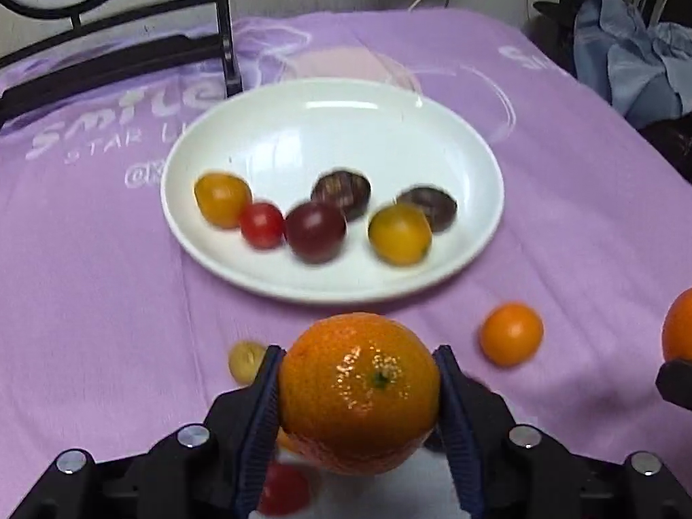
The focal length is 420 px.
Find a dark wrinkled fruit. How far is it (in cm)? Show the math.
Position in the image: (347, 189)
Edge pixels: (320, 177), (367, 205)
Apparent size = √((367 − 320)² + (205 − 177)²) = 55 px
Real size ≈ 3.9 cm
Depth = focal length × real size ÷ apparent size = 420 × 3.9 ÷ 55 = 29.8 cm
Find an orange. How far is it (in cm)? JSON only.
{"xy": [357, 376], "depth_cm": 9.3}
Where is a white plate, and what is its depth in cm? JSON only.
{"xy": [286, 134], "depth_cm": 36.4}
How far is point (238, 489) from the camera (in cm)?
6.8
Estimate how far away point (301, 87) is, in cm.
38.1
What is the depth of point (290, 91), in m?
0.377
